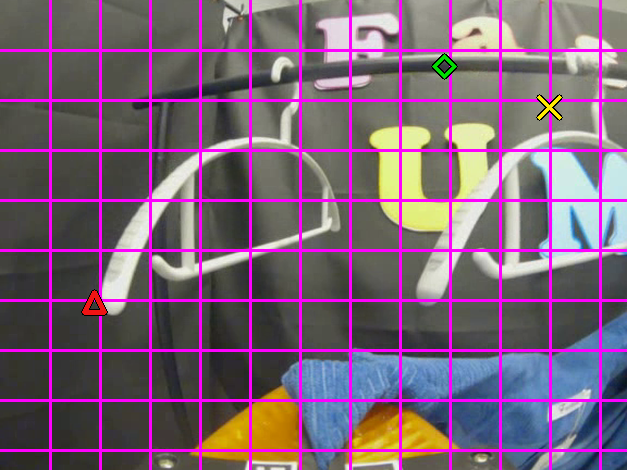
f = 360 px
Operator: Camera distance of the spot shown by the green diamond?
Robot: 25.6 cm
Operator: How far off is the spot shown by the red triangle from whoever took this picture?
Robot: 71.5 cm
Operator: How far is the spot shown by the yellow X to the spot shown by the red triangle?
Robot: 131.5 cm
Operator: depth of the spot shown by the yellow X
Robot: 72.6 cm
